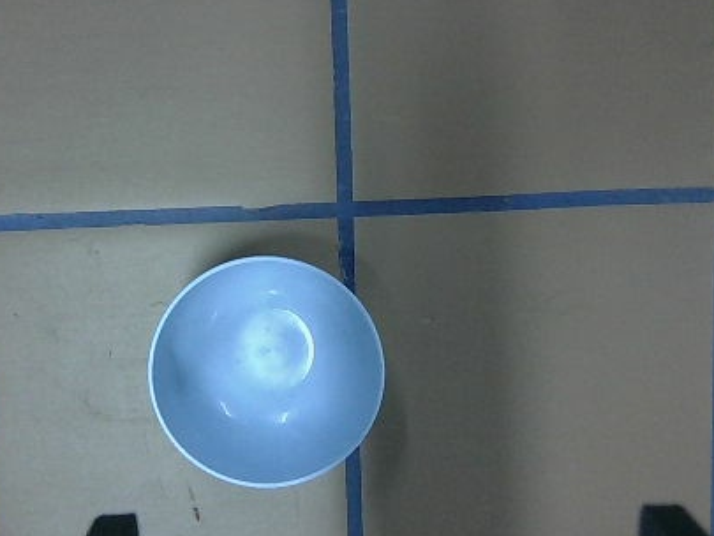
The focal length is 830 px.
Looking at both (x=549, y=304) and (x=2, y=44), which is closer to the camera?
(x=2, y=44)

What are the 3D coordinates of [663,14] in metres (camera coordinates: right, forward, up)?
(0.184, 0.495, 0.152)

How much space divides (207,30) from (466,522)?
0.358 meters

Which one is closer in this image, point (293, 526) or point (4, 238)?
point (4, 238)

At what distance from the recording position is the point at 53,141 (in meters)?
0.491

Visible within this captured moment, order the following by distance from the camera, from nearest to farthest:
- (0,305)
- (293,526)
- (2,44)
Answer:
(2,44)
(0,305)
(293,526)

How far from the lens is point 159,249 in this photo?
51.0 centimetres

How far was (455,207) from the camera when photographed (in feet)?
1.688

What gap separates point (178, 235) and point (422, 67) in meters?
0.181

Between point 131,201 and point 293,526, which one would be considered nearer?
point 131,201

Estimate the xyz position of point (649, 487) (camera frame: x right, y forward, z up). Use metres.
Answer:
(0.194, 0.562, -0.146)

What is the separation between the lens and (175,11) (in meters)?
0.478

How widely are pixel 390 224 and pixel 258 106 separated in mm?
109

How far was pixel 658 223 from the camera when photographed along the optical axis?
0.523 m

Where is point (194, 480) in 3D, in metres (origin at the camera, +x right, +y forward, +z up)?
(-0.106, 0.542, -0.138)

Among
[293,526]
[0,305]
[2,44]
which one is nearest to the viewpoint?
[2,44]

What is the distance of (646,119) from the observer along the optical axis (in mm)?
509

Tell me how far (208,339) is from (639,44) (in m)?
0.318

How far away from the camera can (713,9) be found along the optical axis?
496mm

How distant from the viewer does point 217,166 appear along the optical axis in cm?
50.1

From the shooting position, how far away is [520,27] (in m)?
0.492

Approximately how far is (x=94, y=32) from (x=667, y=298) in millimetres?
391

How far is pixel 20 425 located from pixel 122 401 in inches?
2.65
